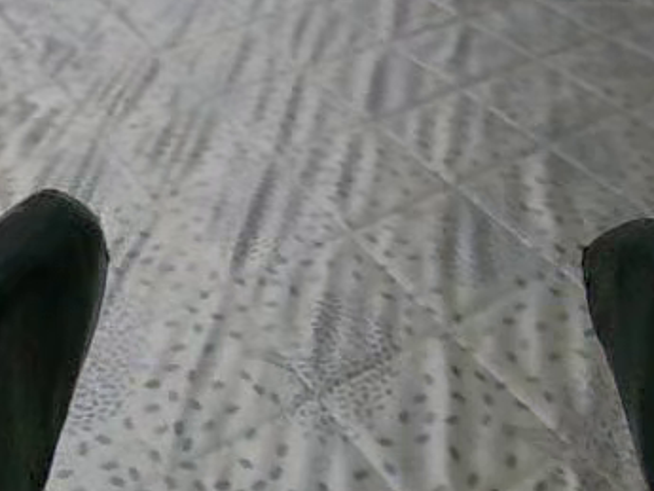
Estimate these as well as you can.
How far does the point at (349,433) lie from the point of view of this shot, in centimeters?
I'd estimate 44cm.
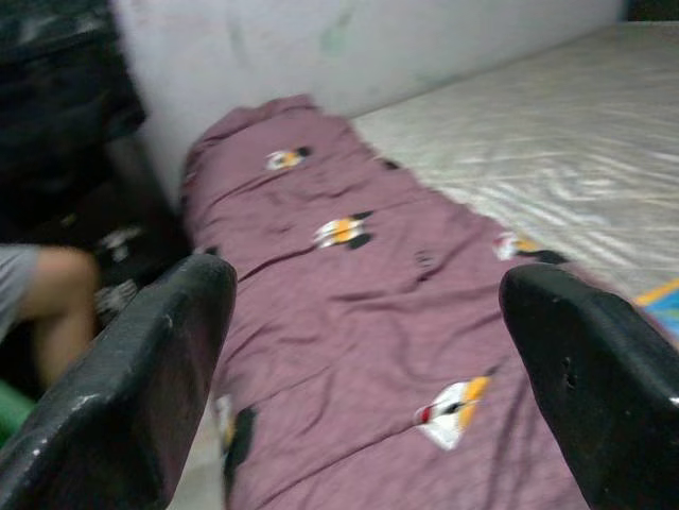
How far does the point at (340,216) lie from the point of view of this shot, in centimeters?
I'd estimate 87cm.
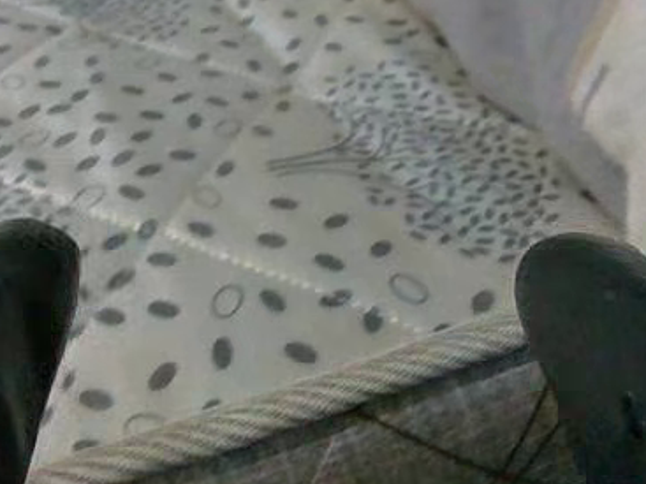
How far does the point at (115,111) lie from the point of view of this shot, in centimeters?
I'd estimate 25cm.
